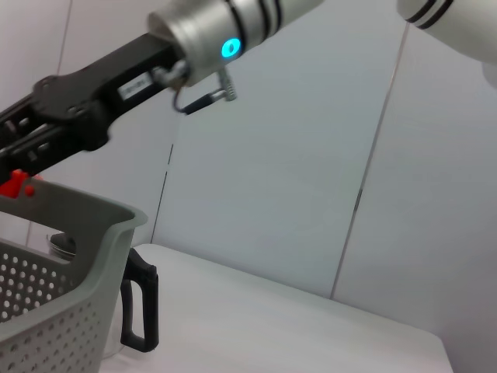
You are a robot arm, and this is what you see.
1. Cutting the print down the middle and keeping only the right piece, would you still have most of the grey-green storage bin at [57, 303]?
A) yes B) no
B
2. Is the claim 'the black handle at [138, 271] is not on the left side of the photo' correct?
A) no B) yes
A
